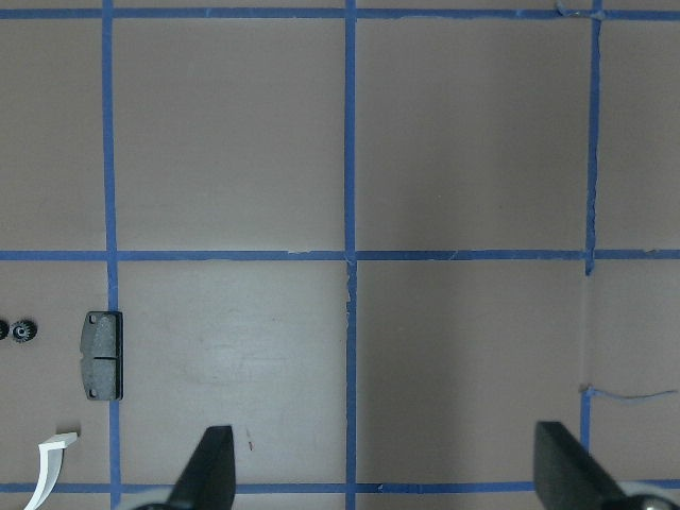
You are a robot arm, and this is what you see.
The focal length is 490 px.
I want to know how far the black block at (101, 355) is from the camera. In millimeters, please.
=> 489 millimeters.
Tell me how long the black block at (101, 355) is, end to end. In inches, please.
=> 3.5 inches.
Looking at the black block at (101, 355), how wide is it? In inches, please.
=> 1.7 inches.
